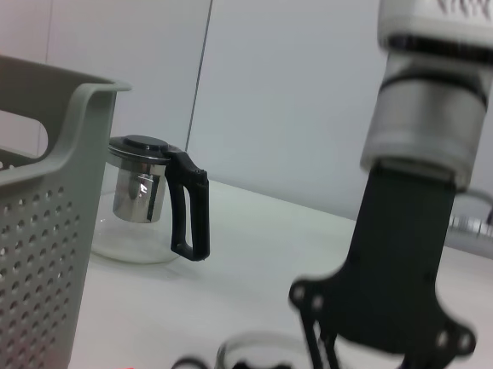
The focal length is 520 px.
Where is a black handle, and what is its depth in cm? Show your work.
Pixel: (182, 174)
Opposite edges: (186, 153), (188, 259)
Apparent size = sqrt((188 - 186)^2 + (259 - 153)^2) = 106 px
Real size ≈ 10.7 cm
Depth = focal length * real size / apparent size = 520 * 10.7 / 106 = 52.5 cm
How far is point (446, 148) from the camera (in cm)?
26.8
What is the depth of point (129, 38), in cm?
73.5
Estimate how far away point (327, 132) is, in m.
0.887
